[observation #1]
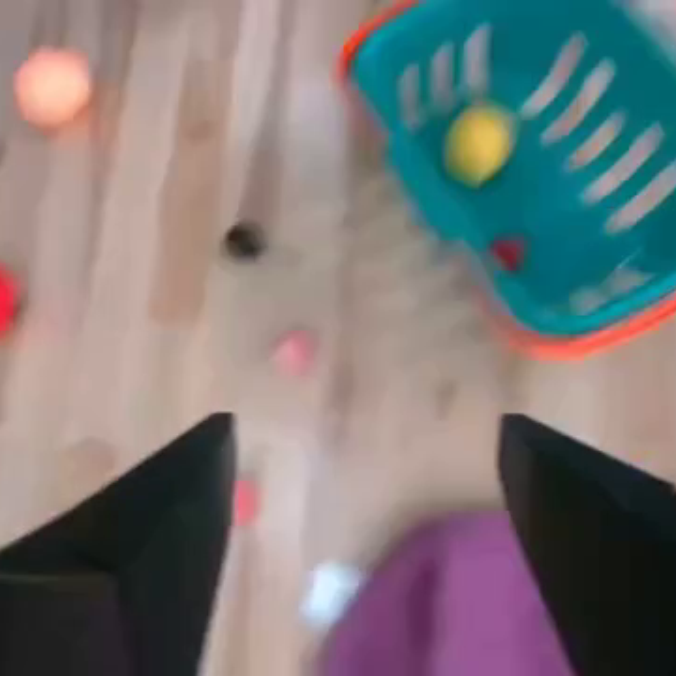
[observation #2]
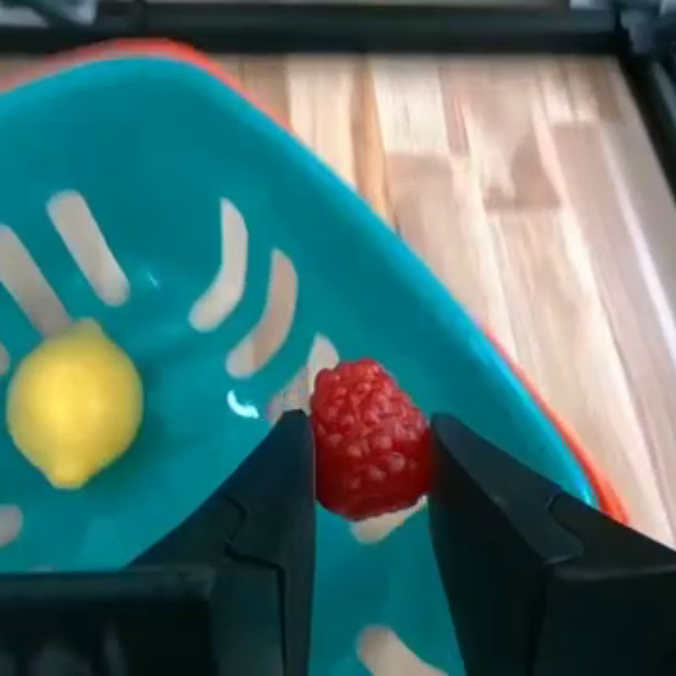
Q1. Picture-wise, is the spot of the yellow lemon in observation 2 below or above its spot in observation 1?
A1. below

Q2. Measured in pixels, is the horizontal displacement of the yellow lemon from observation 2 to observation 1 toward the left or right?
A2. right

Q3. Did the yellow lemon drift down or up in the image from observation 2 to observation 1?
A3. up

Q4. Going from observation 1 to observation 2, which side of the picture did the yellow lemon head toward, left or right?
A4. left

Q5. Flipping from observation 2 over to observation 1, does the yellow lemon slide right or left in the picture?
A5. right

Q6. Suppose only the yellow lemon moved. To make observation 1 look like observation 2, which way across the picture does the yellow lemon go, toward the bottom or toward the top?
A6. toward the bottom

